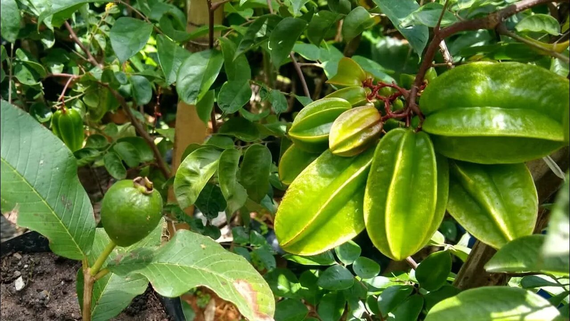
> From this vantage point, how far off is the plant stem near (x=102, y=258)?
43.9 cm
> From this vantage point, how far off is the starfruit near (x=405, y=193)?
41.8 cm
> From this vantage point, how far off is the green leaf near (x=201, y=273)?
43.5 cm
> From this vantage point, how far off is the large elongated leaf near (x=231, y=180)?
54.3 cm
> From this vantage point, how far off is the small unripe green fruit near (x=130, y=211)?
40.5 cm
